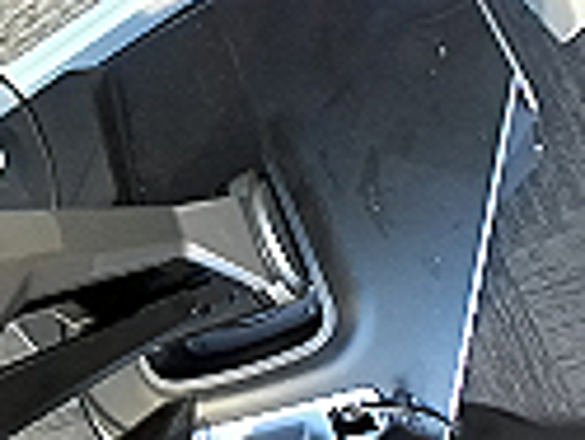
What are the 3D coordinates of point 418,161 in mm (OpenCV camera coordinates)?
(115, -53, 381)

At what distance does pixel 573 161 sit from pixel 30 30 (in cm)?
85.9

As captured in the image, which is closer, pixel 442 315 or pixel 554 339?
pixel 442 315

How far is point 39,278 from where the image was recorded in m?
0.154

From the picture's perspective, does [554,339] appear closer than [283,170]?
No

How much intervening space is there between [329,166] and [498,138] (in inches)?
5.80

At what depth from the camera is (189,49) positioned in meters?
0.482

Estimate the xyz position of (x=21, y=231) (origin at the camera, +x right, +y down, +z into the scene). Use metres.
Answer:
(-0.105, 0.005, 0.151)

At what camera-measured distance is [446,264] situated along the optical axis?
1.198 feet

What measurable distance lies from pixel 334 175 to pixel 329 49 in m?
0.129

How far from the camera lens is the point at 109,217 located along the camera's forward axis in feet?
0.657

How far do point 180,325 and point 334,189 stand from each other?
0.215m

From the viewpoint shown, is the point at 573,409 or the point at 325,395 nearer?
the point at 325,395

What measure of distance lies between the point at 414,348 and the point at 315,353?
87 mm

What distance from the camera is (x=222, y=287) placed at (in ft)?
0.927

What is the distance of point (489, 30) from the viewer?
37.1 centimetres

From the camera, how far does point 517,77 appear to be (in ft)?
1.191

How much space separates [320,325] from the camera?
0.383 metres

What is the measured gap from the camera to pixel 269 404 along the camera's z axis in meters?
0.393

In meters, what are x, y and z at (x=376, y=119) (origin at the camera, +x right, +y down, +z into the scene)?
(0.080, -0.096, 0.396)

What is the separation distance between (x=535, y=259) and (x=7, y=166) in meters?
0.737
